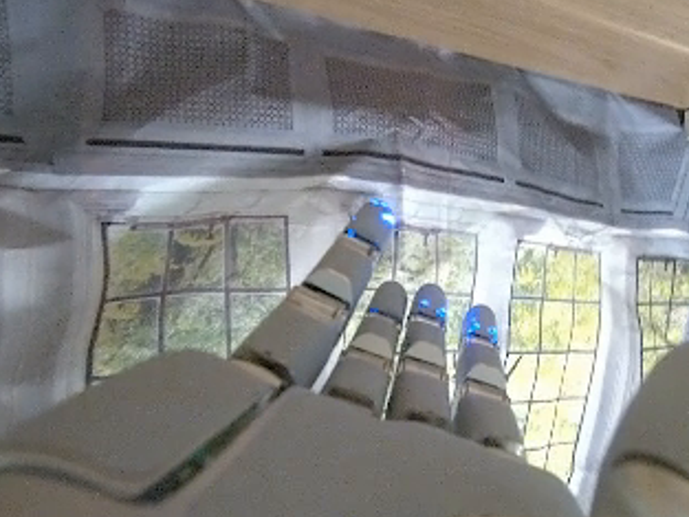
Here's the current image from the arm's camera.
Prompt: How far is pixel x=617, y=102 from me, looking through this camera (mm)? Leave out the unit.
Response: 705

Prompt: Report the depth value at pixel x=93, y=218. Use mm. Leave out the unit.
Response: 538

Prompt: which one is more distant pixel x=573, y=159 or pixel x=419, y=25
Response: pixel x=573, y=159

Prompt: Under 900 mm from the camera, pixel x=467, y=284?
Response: yes

